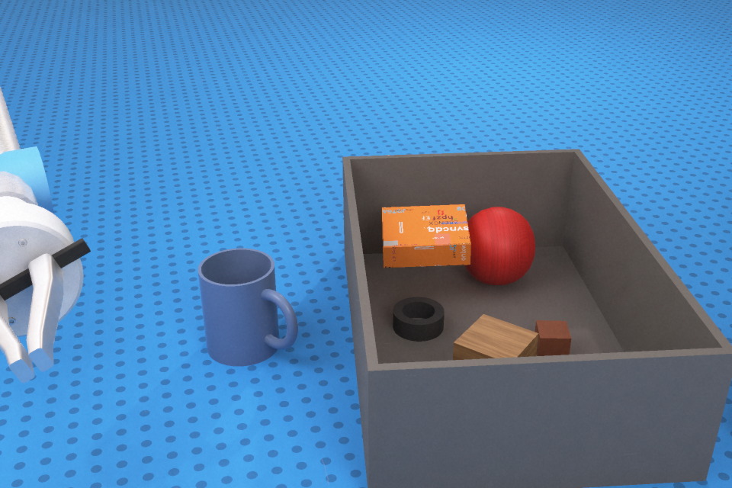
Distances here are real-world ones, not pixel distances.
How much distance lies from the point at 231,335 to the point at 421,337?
0.590 ft

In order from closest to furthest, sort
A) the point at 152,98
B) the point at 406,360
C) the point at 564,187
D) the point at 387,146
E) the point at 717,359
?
the point at 717,359, the point at 406,360, the point at 564,187, the point at 387,146, the point at 152,98

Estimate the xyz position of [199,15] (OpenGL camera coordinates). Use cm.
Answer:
(-39.1, 53.6, -197.7)

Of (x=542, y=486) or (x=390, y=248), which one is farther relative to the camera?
(x=390, y=248)

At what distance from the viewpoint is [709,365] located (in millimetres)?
594

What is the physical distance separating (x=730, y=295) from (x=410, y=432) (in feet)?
1.490

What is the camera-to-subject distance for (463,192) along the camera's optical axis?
3.052ft

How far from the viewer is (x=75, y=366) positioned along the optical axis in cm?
78.0

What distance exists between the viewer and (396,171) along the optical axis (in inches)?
35.92

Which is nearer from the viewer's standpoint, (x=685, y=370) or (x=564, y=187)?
(x=685, y=370)

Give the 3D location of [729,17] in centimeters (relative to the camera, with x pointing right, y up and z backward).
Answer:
(83.2, 51.8, -192.8)

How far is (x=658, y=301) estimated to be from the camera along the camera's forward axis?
2.316 ft

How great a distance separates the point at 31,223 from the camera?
525 mm

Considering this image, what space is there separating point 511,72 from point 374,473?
1105 millimetres

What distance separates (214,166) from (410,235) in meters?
0.452

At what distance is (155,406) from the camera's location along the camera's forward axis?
28.69 inches

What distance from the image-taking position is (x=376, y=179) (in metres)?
0.915
